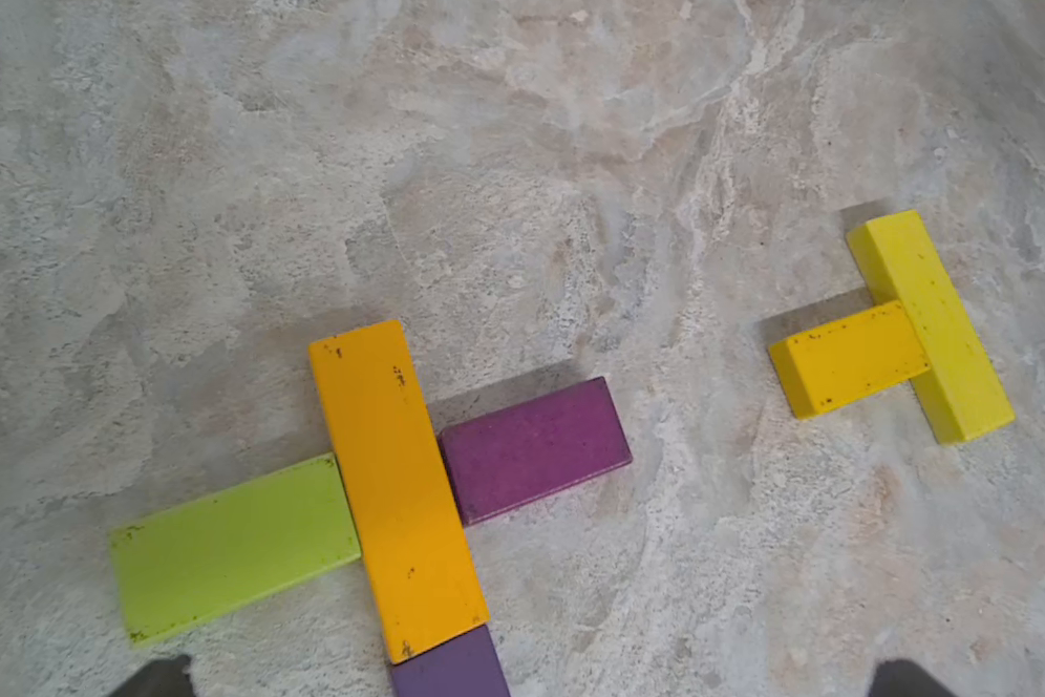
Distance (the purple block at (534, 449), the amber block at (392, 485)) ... 4.4 cm
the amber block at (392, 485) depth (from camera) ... 20.5 cm
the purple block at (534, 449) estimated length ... 5.8 cm
